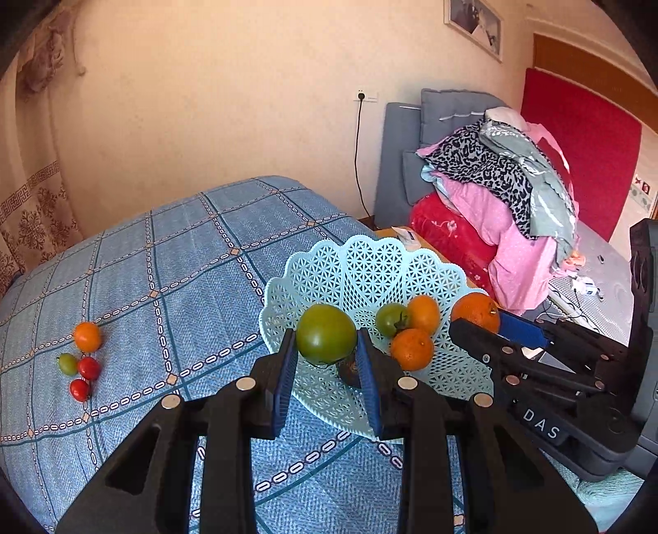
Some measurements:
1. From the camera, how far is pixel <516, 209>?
0.84 m
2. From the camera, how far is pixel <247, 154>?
1.04 m
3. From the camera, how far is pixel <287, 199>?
0.44 m
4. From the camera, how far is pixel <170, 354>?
0.22 m
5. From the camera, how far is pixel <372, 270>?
0.28 m
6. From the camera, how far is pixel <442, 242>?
1.24 m
